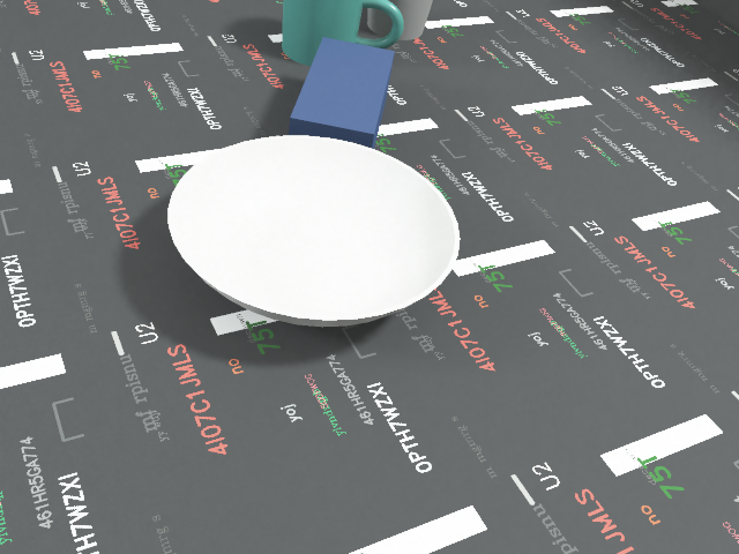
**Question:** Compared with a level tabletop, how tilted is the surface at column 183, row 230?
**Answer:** 56 deg

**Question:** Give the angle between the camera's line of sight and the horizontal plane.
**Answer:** 42 deg

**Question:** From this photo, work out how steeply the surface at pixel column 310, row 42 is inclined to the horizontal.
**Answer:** 87 deg

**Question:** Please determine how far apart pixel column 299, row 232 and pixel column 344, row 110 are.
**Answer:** 4.2 inches

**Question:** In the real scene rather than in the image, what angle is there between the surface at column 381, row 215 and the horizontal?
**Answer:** 38 deg

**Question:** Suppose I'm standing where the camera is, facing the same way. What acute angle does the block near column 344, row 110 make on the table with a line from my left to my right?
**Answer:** 82 deg

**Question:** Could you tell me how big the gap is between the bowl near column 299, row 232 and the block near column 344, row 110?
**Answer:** 0.5 inches

